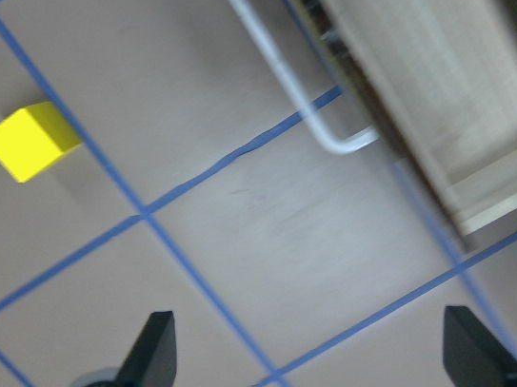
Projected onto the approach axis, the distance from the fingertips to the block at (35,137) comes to 22 cm.
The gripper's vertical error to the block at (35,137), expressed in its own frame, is 5 cm up.
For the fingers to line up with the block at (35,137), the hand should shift 22 cm left.
